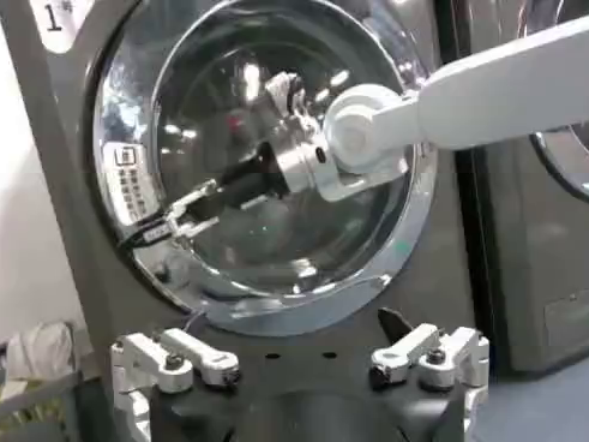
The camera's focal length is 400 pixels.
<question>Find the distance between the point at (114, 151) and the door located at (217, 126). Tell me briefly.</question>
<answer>approx 152 millimetres</answer>
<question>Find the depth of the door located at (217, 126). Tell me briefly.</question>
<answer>583 millimetres, roughly.</answer>
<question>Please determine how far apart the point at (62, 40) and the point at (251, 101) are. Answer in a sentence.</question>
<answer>My estimate is 259 millimetres.</answer>
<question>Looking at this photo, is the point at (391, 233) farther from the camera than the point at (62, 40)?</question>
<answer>Yep.</answer>
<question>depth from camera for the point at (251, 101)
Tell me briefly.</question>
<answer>About 598 millimetres.</answer>
